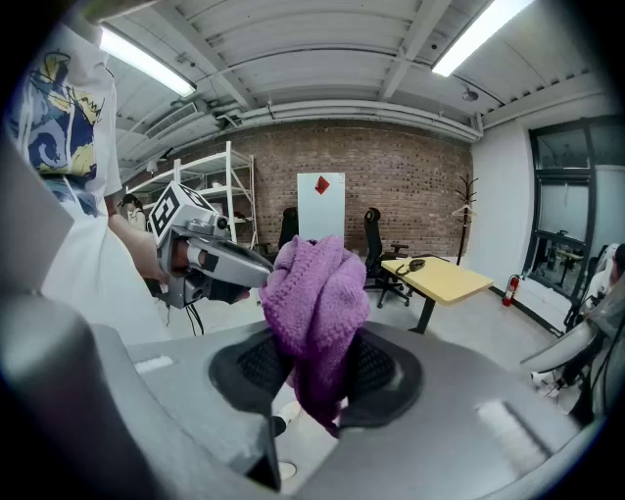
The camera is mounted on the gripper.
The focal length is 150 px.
1. Range to the spot at (x=408, y=168), in m? Reply in plain English.
1.82 m or so.
2. For this image, determine the depth of the spot at (x=215, y=183). Measure in m. Reply in plain English.
Roughly 1.66 m.
3. Okay, how far behind the spot at (x=424, y=272) does the spot at (x=236, y=125) sit, in m? Reply in plain English.
0.83 m more distance.
4. how far between the spot at (x=424, y=272) and the spot at (x=251, y=218)
Measure in m. Reply in plain English.
Around 2.14 m.
5. Which is at a greater distance from the camera, the spot at (x=312, y=139) or the spot at (x=259, y=224)? Reply in plain English.
Probably the spot at (x=259, y=224).
6. Let me know the depth of the spot at (x=251, y=218). Measure in m. Reply in plain English.
Roughly 2.06 m from the viewpoint.
